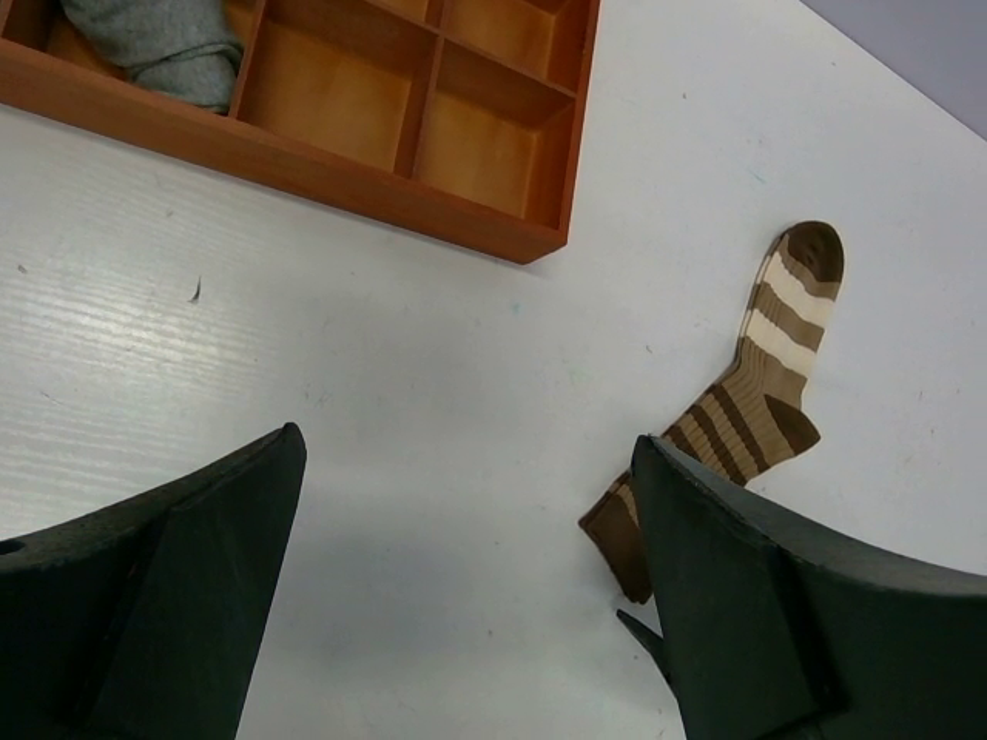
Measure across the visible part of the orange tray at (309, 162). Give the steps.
Physical size ≈ 24.4 cm
Edge pixels: (93, 131), (582, 131)
Size in pixels = 582 - 93 = 489 px
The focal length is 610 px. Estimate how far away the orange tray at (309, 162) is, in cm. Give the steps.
Depth = focal length × physical size / size in pixels = 610 × 24.4 / 489 = 30.4 cm
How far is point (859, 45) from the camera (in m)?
0.540
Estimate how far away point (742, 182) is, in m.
0.463
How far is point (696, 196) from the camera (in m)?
0.441
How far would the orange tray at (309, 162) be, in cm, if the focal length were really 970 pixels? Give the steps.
Depth = focal length × physical size / size in pixels = 970 × 24.4 / 489 = 48.4 cm
